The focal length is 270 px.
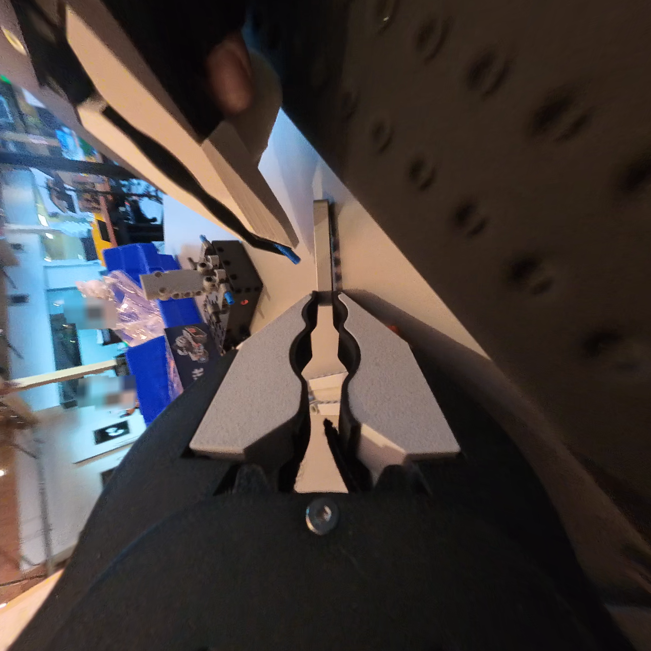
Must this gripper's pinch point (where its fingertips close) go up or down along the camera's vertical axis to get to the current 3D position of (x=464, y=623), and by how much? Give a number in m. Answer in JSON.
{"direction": "down", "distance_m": 0.057}

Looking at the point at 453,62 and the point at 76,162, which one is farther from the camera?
the point at 76,162

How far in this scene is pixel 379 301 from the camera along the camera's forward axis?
0.125 m

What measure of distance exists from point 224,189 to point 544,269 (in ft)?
0.365

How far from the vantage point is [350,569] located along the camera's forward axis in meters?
0.043

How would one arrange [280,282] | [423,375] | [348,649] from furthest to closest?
[280,282] > [423,375] > [348,649]

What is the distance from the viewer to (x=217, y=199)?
0.120 m

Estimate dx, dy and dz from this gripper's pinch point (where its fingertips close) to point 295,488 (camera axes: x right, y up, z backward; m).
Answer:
(-0.027, -0.162, -0.094)

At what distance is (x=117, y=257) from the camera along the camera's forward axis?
1.540 feet

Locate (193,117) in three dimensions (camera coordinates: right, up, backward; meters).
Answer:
(-0.043, 0.068, -0.090)

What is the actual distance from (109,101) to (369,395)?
0.133m

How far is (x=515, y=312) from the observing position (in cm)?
6.7

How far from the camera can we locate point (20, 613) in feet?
0.779

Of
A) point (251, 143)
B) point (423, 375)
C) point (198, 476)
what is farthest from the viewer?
point (251, 143)

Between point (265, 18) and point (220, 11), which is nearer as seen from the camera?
point (220, 11)

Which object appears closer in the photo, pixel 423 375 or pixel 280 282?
pixel 423 375

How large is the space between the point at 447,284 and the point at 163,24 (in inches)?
4.40

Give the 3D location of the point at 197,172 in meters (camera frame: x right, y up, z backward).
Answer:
(-0.051, 0.061, -0.109)

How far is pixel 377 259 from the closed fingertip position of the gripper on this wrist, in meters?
0.040

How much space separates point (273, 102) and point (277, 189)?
0.057 meters

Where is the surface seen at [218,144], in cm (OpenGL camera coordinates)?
(-3.8, 6.5, -9.8)

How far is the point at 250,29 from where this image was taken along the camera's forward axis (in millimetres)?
134

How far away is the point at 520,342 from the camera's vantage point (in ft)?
0.225

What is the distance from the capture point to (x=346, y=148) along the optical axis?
102 mm

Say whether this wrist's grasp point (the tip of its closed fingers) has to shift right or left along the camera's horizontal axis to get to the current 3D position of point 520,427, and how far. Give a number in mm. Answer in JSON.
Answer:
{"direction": "right", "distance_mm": 62}
